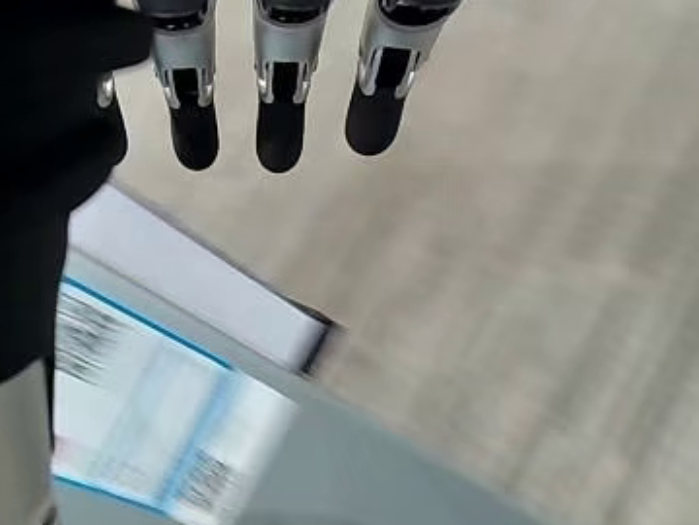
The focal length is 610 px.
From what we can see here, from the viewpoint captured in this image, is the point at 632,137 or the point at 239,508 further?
the point at 632,137

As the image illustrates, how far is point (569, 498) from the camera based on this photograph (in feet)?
2.028

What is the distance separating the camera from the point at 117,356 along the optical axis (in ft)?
0.722

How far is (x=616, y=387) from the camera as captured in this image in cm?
65.3

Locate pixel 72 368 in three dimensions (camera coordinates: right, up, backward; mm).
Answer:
(-101, -39, -209)

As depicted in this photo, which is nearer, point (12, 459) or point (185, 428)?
point (12, 459)

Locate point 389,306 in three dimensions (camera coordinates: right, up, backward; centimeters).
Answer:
(5.2, -6.2, -86.4)

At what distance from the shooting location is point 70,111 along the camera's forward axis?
6.2cm

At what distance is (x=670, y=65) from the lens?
833 mm

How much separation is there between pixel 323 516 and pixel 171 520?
0.083 metres

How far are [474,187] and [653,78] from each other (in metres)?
0.229

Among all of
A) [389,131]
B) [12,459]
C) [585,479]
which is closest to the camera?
[12,459]

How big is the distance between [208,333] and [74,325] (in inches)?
2.23

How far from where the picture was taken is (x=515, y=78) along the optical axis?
38.11 inches

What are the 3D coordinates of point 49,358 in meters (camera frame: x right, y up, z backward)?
(-0.040, -0.013, -0.075)

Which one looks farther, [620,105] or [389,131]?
[620,105]

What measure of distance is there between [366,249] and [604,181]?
0.315 meters

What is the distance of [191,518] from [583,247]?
616mm

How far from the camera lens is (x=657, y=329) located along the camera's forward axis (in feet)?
2.187

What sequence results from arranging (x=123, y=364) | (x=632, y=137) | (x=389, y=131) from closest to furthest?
(x=389, y=131) < (x=123, y=364) < (x=632, y=137)

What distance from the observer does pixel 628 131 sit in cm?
81.6

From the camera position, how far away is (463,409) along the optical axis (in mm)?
725

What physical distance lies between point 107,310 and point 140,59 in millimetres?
162
